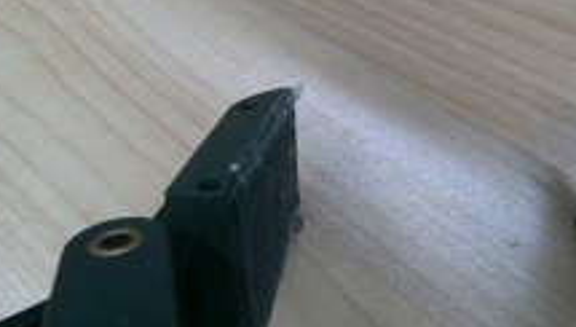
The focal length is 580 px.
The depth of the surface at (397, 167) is 11.1 centimetres.
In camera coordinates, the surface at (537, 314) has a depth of 9.6 centimetres.
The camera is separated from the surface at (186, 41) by 13.1 centimetres.
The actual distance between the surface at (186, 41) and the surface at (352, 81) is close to 3.8 centimetres.
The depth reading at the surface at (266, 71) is 12.5 centimetres.
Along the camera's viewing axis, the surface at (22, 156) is 12.4 centimetres out.
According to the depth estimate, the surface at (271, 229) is 8.4 centimetres from the camera.
